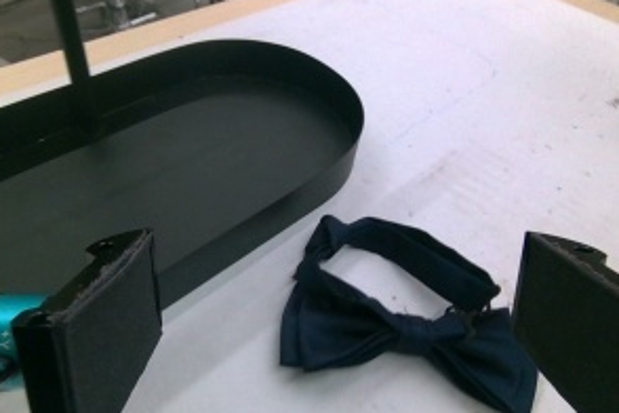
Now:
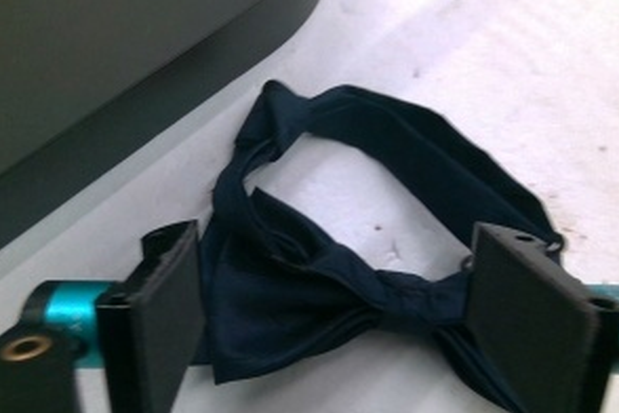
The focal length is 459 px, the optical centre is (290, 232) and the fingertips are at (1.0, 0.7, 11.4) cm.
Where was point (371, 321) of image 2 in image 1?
[393, 339]
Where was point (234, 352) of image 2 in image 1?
[310, 351]
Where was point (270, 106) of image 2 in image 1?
[326, 227]
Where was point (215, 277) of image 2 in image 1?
[299, 316]
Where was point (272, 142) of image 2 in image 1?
[328, 246]
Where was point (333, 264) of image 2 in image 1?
[370, 303]
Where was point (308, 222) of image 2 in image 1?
[352, 286]
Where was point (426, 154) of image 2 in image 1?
[419, 253]
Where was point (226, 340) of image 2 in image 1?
[307, 345]
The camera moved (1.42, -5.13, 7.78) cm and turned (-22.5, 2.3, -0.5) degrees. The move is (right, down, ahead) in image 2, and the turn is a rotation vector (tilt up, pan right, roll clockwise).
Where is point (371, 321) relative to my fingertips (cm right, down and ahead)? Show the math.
Same point in image 1: (393, 339)
Lens distortion: small
Without the rotation = (393, 339) rotated by (22.5, -2.3, 0.5) degrees = (372, 157)
Disparity in y = 157 − 321 = -164 px
Pixels from centre = 157 − 232 = -75 px
Depth = (focal length × move down − pixels from centre × move ahead) / disparity = (459 × (-5.13) − (-75) × 7.78) / (-164) = (-2354.67 − (-583.5)) / (-164) = -1771.17 / (-164) = 10.8 cm
Right of the camera = (x − centre x) × depth / focal length = (371 − 290) × 10.8 / 459 = 1.9 cm
Down from the camera = (y − centre y) × depth / focal length = (321 − 232) × 10.8 / 459 = 2.1 cm
Offset = (right, down, depth) − fingertips = (1.9, 2.1, 10.8) − (1.0, 0.7, 11.4) = (0.9, 1.4, -0.6) cm
Between the fingers? maybe
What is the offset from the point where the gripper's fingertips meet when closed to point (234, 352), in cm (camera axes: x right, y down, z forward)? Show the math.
Same point in image 1: (310, 351)
Lens distortion: small
Without the rotation = (310, 351) rotated by (22.5, -2.3, 0.5) degrees = (291, 168)
Disparity in y = 168 − 352 = -184 px
Pixels from centre = 168 − 232 = -64 px
Depth = (focal length × move down − pixels from centre × move ahead) / disparity = (459 × (-5.13) − (-64) × 7.78) / (-184) = (-2354.67 − (-497.92)) / (-184) = -1856.75 / (-184) = 10.1 cm
Right of the camera = (x − centre x) × depth / focal length = (234 − 290) × 10.1 / 459 = -1.2 cm
Down from the camera = (y − centre y) × depth / focal length = (352 − 232) × 10.1 / 459 = 2.6 cm
Offset = (right, down, depth) − fingertips = (-1.2, 2.6, 10.1) − (1.0, 0.7, 11.4) = (-2.2, 1.9, -1.3) cm
Between the fingers? maybe
